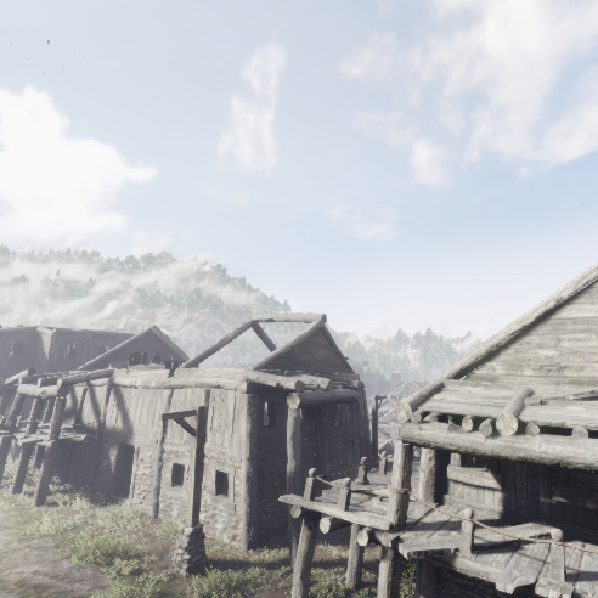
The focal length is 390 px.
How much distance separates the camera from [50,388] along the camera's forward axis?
1898cm

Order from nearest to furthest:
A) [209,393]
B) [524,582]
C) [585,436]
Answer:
[524,582] → [585,436] → [209,393]

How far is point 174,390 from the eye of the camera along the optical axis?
1731 centimetres

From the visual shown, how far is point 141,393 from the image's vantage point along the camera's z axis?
18.6 meters

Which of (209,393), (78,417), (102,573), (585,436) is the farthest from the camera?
(78,417)

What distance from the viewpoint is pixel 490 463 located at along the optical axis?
9203 millimetres

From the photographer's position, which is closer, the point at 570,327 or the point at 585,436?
the point at 585,436

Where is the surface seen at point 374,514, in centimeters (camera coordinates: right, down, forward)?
(178, 501, 878)

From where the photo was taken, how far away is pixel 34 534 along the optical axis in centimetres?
1423

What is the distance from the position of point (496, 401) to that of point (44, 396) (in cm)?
1989

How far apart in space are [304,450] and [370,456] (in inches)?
243

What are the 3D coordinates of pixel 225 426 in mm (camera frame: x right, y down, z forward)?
(-2724, 4894, 14957)

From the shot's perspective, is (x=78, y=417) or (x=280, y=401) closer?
(x=280, y=401)

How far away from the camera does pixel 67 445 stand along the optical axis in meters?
21.1

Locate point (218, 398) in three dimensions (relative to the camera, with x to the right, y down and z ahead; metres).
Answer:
(-3.12, 3.98, 15.58)

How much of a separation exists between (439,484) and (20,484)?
19.2 metres

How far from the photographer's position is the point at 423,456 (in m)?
10.1

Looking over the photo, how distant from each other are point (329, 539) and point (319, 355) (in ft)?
25.4

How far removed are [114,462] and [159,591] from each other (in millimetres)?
8853

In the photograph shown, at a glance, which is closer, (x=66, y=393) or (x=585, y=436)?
(x=585, y=436)

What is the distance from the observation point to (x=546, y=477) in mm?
8420

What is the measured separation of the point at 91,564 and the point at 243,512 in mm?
4575

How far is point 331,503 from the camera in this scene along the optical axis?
9.69 m
